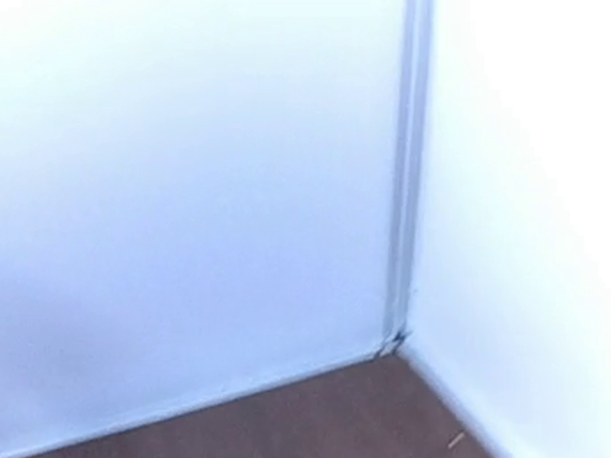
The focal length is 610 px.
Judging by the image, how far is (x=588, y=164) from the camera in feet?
1.74

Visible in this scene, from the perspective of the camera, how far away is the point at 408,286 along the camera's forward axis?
893 mm

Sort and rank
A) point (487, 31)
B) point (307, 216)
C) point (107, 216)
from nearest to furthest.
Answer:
point (487, 31)
point (107, 216)
point (307, 216)

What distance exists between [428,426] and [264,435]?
21.8 centimetres

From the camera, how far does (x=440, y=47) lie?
2.368ft

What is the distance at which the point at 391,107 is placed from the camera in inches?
31.03

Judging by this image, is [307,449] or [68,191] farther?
[307,449]

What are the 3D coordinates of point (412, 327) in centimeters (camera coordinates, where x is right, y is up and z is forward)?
(16.4, -15.0, 91.1)

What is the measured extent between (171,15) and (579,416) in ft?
2.04

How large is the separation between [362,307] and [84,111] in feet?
1.65

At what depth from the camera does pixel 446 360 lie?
32.63 inches

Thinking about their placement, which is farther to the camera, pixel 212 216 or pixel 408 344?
pixel 408 344

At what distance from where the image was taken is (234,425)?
77.1 centimetres

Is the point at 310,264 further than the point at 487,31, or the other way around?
the point at 310,264

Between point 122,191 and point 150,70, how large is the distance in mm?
144

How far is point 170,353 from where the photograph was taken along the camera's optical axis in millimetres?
806

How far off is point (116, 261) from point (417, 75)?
0.44m

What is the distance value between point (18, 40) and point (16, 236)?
222 millimetres

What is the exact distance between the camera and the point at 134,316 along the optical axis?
76.0 cm

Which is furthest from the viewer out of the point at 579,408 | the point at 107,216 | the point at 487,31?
the point at 107,216

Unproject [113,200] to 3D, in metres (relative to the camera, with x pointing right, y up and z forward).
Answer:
(-0.226, 0.036, 0.688)

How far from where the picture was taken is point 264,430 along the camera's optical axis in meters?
0.76

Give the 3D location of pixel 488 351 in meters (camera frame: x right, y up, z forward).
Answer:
(0.231, -0.154, 0.727)
